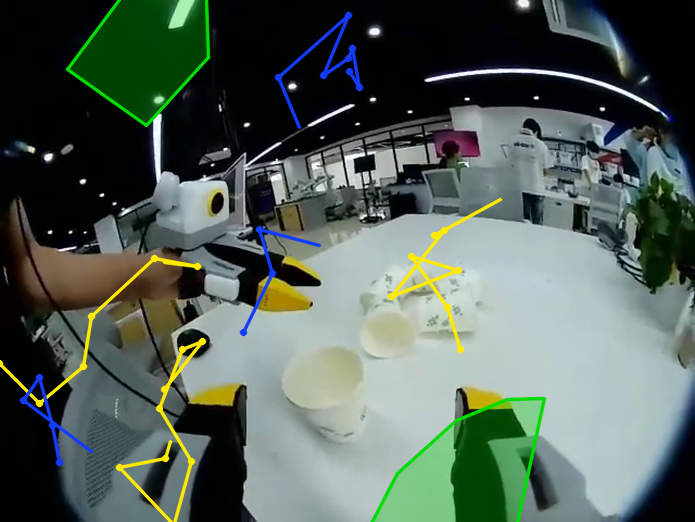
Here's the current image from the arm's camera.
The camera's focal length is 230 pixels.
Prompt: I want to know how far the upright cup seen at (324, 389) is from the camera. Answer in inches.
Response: Roughly 7.3 in.

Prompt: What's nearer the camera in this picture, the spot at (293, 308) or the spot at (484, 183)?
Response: The spot at (293, 308) is nearer the lens.

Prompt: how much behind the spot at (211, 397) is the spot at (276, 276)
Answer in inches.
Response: About 6.1 in further away.

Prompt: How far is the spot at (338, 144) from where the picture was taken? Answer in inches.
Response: 206.7 in.

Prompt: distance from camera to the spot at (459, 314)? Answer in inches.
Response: The camera is 11.2 in from the spot at (459, 314).

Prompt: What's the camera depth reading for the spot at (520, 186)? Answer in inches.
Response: That's 41.4 in.

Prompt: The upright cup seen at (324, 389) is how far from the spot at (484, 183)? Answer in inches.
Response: It comes to 61.7 in.

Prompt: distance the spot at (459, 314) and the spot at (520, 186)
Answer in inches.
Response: 53.7 in or so.

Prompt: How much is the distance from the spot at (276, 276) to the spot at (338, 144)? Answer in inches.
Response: I'd say 243.3 in.

